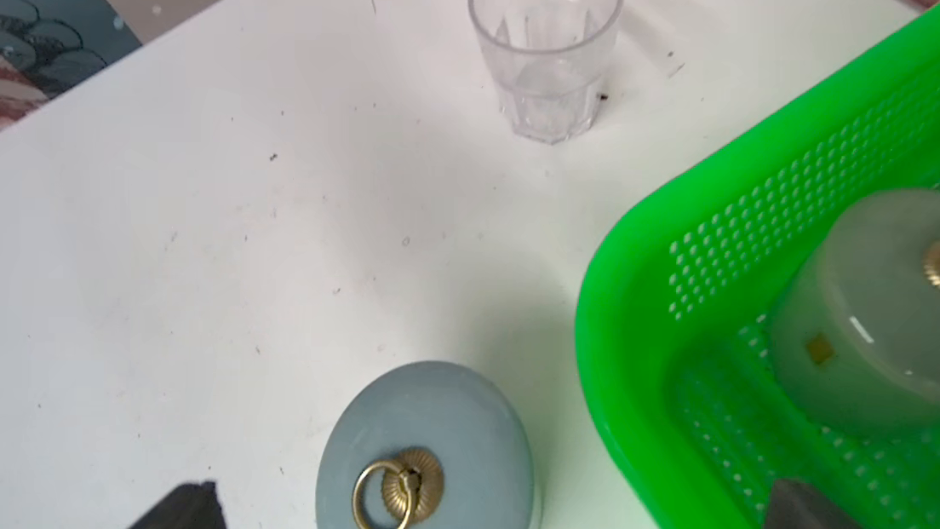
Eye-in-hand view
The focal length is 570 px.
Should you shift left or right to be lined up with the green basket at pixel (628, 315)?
right

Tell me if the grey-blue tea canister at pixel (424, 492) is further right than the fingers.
nope

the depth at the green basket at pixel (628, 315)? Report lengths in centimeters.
22.6

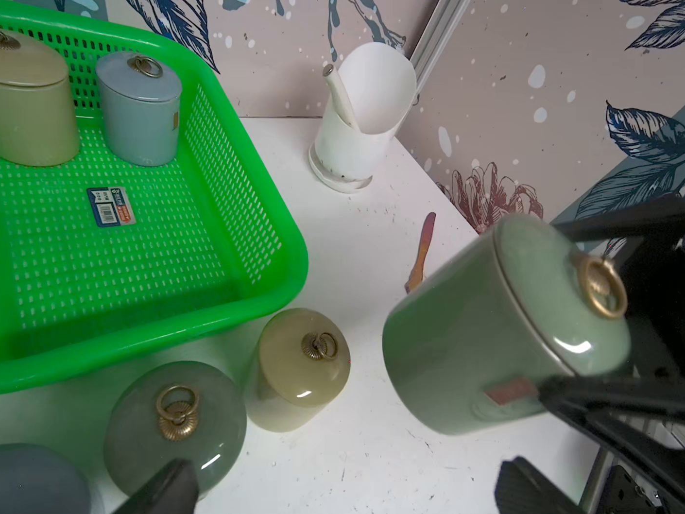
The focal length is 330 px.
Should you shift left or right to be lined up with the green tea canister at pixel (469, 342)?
right

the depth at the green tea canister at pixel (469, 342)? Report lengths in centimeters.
13.1

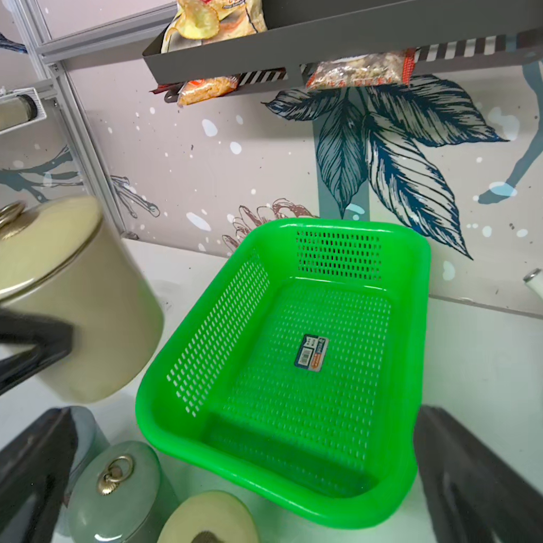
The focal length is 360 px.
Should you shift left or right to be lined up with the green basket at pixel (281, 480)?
right

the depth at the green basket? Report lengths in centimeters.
27.5

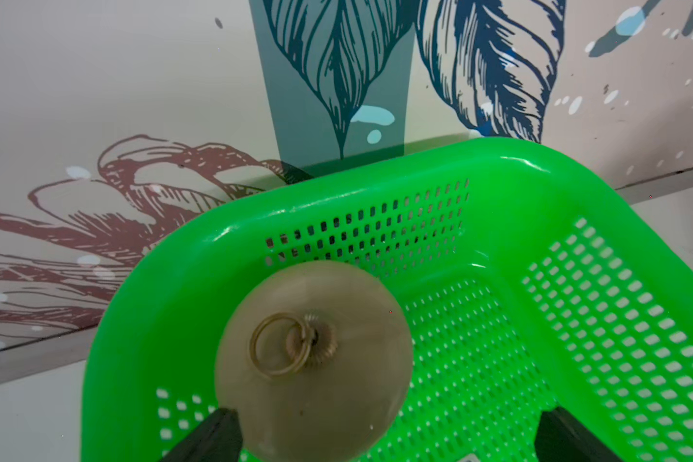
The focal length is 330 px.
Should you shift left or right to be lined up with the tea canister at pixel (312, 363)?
left

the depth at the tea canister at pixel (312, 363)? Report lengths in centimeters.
12.5

